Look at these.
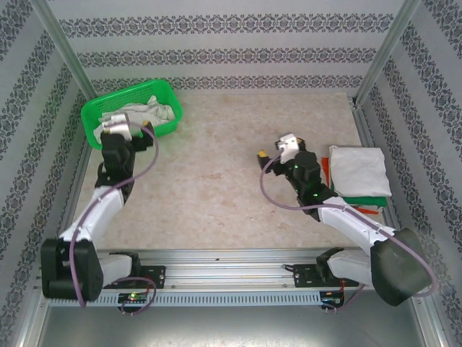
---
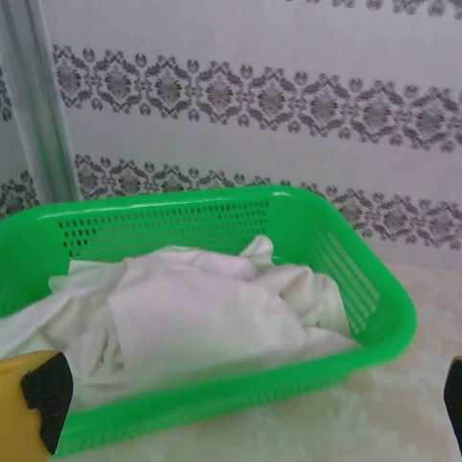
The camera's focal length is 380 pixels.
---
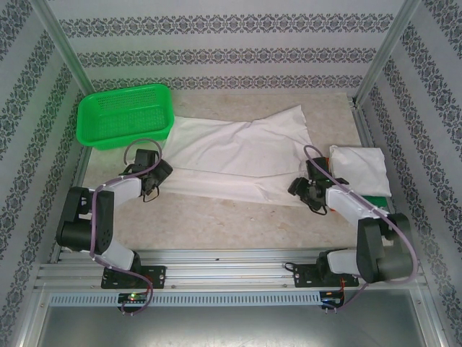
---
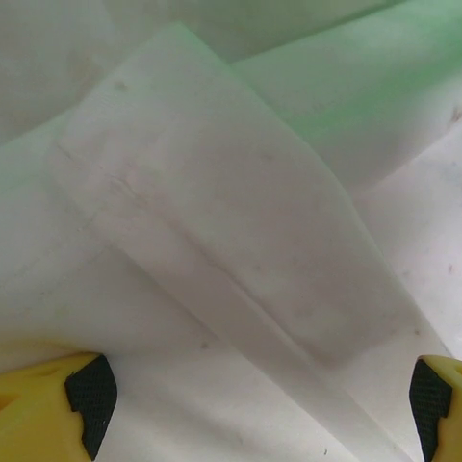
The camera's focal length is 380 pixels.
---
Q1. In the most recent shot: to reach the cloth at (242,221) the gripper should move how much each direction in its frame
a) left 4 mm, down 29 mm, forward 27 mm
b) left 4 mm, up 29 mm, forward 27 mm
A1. b

